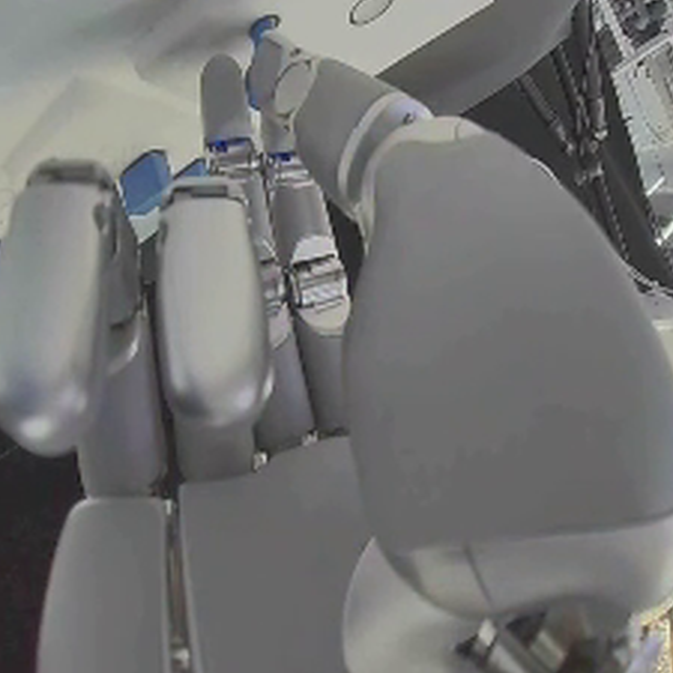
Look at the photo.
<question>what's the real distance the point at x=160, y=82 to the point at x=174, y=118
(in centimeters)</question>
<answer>2.8 cm</answer>
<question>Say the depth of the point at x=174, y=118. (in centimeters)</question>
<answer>14.9 cm</answer>
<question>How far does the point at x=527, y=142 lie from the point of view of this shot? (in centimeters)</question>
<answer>59.4 cm</answer>
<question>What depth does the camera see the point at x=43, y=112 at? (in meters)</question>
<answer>0.102 m</answer>
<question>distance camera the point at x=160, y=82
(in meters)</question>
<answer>0.122 m</answer>
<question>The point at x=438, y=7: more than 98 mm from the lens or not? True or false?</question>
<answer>true</answer>
